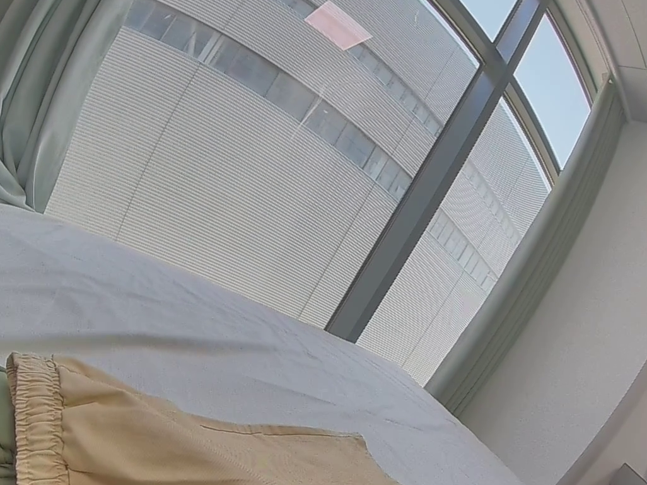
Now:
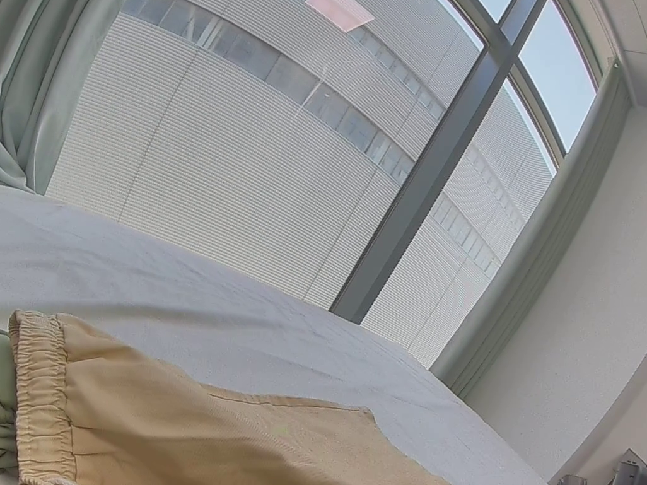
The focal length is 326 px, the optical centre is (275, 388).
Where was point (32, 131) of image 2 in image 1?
[32, 150]
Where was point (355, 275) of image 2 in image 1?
[352, 291]
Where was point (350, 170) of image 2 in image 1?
[348, 188]
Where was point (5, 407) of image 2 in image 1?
[4, 448]
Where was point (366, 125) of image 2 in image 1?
[363, 141]
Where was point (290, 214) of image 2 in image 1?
[287, 231]
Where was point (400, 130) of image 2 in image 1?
[397, 147]
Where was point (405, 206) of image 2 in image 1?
[402, 223]
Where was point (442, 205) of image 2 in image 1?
[438, 221]
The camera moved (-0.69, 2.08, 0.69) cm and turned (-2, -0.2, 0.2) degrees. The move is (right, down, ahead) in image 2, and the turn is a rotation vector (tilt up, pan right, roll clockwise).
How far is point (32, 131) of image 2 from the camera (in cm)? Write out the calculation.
Same point in image 1: (32, 150)
Lens distortion: too large to triangulate
Depth by eye ≈ 60.5 cm
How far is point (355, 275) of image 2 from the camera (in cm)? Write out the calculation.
Same point in image 1: (352, 291)
Lens distortion: small
Without the rotation = (352, 291) rotated by (2, 0.2, -0.2) degrees = (354, 278)
Disparity in y = 278 - 275 = 3 px, too small to triangulate
Depth by eye ≈ 144.2 cm
